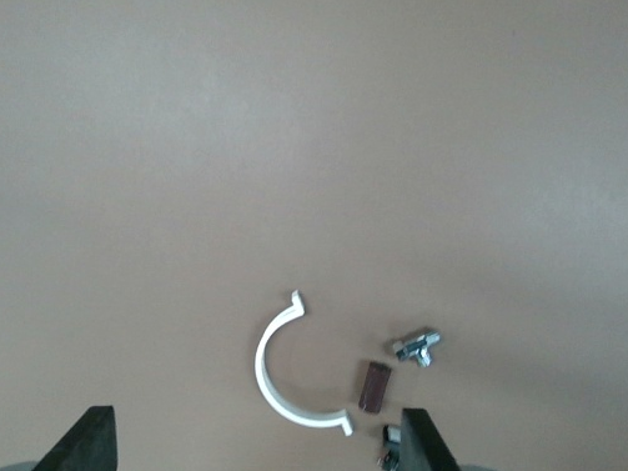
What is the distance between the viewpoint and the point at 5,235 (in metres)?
0.640

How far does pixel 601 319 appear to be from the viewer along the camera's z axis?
0.611 meters

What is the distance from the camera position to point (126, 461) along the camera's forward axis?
67.0 centimetres

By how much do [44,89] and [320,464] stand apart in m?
0.621

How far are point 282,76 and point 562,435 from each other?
0.580 metres

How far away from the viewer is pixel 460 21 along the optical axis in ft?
1.905

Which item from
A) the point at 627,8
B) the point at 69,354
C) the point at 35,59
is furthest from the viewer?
the point at 69,354

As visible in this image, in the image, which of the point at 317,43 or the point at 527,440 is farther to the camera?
the point at 527,440

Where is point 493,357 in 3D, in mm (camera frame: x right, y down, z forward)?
(229, 157, 623)

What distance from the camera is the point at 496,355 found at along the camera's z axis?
0.623 m

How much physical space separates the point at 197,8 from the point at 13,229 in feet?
1.260

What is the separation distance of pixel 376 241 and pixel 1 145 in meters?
0.512

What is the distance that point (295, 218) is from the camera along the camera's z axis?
61.7cm

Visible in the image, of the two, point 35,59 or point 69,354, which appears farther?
point 69,354

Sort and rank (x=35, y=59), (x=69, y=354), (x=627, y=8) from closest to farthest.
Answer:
1. (x=627, y=8)
2. (x=35, y=59)
3. (x=69, y=354)

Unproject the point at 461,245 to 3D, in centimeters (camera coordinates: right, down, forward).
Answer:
(18.2, 1.3, 60.9)

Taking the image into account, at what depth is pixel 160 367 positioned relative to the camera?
650 mm

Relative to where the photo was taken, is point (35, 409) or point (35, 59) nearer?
point (35, 59)

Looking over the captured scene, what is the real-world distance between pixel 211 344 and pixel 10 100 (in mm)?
417

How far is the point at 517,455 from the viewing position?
63.7 cm

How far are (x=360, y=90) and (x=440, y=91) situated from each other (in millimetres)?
95

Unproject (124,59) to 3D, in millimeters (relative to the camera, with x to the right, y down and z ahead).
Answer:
(-240, -223, 606)

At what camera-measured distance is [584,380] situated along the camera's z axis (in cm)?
62.1
